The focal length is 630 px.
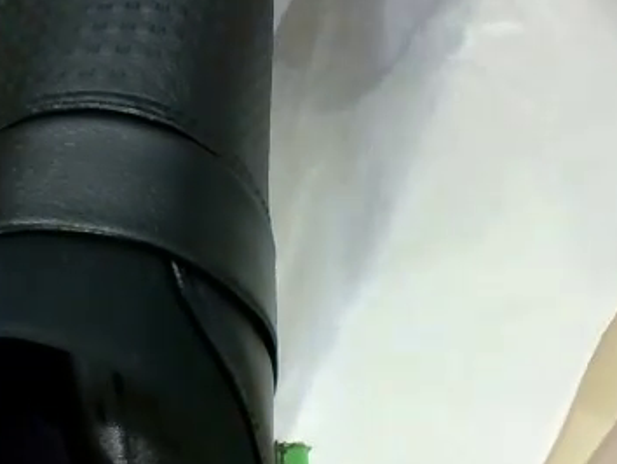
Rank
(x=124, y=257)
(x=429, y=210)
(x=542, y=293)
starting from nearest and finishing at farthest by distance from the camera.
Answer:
(x=124, y=257)
(x=429, y=210)
(x=542, y=293)

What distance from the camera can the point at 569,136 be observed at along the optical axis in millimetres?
268

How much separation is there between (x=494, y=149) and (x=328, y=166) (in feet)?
0.25

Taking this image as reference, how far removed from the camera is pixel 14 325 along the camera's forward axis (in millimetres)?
83

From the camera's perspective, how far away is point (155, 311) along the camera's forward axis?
3.53 inches

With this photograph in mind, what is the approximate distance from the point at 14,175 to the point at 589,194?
0.28 m

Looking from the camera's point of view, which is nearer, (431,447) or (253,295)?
(253,295)

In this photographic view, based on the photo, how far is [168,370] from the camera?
89 millimetres

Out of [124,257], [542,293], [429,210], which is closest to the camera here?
[124,257]

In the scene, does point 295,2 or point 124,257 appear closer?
point 124,257

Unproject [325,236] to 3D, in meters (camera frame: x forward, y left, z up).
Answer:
(0.267, -0.007, -0.002)

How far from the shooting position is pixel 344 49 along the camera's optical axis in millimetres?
323

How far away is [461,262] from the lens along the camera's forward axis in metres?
0.28

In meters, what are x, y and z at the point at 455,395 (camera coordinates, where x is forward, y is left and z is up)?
(0.332, -0.081, -0.087)

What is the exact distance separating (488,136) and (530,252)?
0.08m

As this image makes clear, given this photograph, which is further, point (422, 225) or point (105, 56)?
point (422, 225)

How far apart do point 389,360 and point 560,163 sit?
12.0cm

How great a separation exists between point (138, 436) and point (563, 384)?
32.6 cm

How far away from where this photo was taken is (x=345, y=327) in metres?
0.27

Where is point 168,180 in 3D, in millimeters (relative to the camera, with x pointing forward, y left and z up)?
(99, 22, 8)

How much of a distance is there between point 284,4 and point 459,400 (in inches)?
9.26

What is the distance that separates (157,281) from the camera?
91mm

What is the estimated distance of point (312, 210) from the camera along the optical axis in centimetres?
28.6
